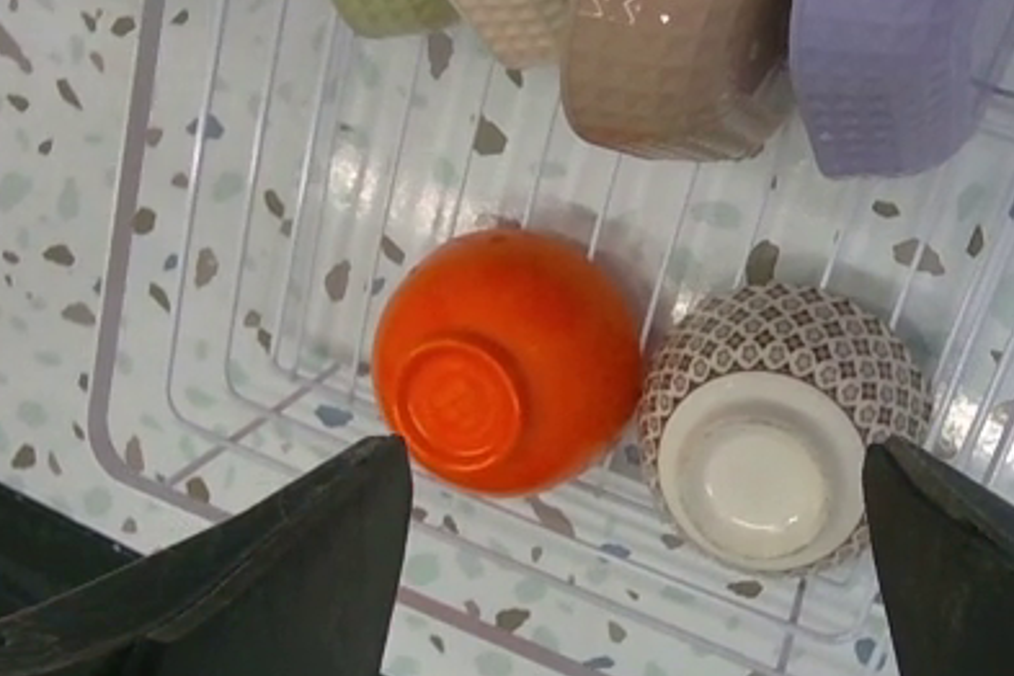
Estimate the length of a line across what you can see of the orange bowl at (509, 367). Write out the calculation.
Real size ≈ 10.0 cm
Edge pixels: (415, 270), (597, 453)
Size in pixels = sqrt((597 - 415)^2 + (453 - 270)^2) = 258 px
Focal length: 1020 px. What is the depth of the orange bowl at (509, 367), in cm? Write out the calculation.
Depth = focal length * real size / size in pixels = 1020 * 10.0 / 258 = 39.5 cm
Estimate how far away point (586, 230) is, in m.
0.430
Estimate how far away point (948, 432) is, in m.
0.408
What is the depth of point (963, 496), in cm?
11.6
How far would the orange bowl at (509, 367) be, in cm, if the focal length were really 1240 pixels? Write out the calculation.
Depth = focal length * real size / size in pixels = 1240 * 10.0 / 258 = 48.1 cm
